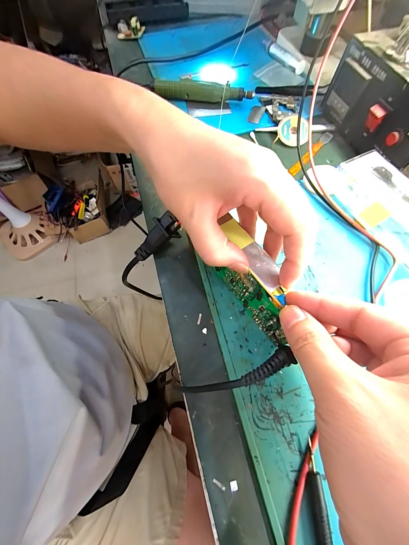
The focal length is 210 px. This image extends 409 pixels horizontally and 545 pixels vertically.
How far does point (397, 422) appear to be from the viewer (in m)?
0.072

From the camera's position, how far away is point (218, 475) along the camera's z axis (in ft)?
0.506

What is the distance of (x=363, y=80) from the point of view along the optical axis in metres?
0.243

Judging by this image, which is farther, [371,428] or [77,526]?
[77,526]

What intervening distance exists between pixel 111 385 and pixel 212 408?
8.19 inches

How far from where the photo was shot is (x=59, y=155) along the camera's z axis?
4.308 ft

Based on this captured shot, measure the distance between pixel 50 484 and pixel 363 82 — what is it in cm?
56.9

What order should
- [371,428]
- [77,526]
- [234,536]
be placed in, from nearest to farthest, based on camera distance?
[371,428]
[234,536]
[77,526]

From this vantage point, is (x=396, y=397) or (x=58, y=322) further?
(x=58, y=322)

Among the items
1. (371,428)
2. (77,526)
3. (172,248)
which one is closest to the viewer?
(371,428)

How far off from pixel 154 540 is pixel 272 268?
1.548 feet

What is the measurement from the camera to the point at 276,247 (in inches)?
6.66

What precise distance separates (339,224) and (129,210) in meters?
1.128

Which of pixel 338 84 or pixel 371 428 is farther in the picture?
pixel 338 84

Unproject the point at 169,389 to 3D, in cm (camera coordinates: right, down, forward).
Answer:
(-14.1, 47.3, 84.8)

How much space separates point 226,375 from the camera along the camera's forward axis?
7.14 inches

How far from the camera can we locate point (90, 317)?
42.0cm

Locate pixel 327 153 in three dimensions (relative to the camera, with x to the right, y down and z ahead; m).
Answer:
(0.170, -0.165, 0.291)

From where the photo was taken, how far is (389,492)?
6.3cm

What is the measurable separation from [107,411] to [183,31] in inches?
28.33

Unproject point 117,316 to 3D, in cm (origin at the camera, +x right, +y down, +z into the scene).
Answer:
(-18.3, 9.3, 44.2)

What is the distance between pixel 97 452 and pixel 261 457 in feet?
0.748

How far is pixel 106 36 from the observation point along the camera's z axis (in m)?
0.455
